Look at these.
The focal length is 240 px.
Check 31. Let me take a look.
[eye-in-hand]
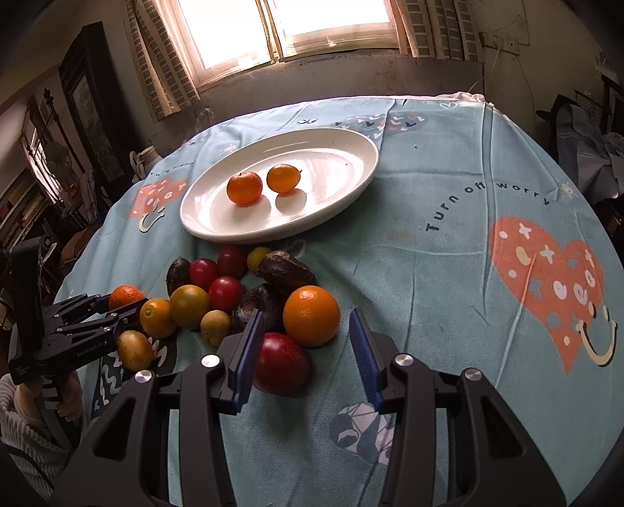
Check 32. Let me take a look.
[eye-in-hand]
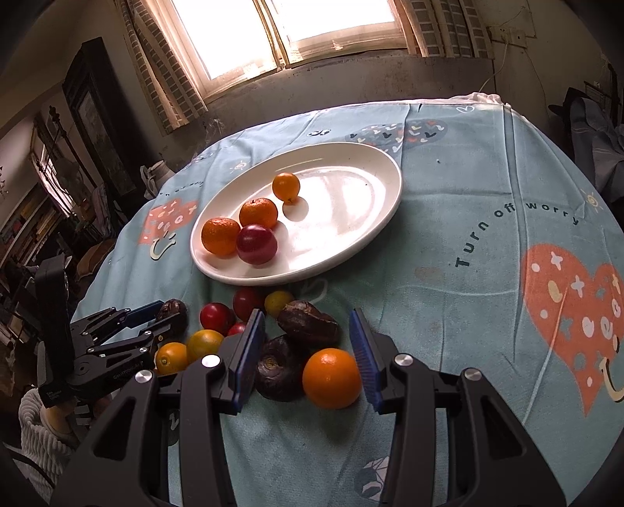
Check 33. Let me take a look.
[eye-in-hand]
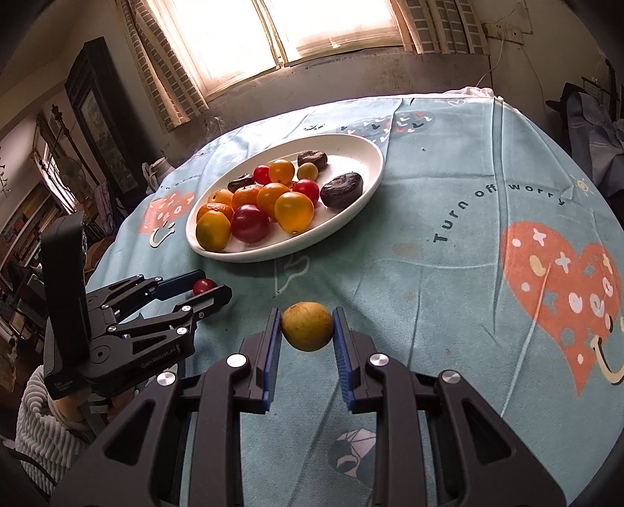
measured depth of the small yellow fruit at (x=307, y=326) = 10.6 cm
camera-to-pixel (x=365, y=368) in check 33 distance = 7.6 cm
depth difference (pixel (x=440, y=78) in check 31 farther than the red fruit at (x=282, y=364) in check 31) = 58.0 cm
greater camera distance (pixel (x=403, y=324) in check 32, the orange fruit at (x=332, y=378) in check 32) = pixel (x=403, y=324) in check 32
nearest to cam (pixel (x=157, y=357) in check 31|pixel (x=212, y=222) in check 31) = pixel (x=157, y=357) in check 31
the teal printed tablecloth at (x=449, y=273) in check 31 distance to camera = 15.7 cm
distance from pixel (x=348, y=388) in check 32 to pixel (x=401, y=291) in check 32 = 8.6 cm
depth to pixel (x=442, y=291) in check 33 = 14.8 cm
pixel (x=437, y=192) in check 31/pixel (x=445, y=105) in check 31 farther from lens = pixel (x=445, y=105) in check 31
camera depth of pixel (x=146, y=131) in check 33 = 124.4 cm
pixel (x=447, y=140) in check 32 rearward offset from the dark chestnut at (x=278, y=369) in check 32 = 12.5 cm
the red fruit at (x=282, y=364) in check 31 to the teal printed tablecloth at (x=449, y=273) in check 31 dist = 13.2 cm
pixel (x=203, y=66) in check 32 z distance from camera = 93.7 cm
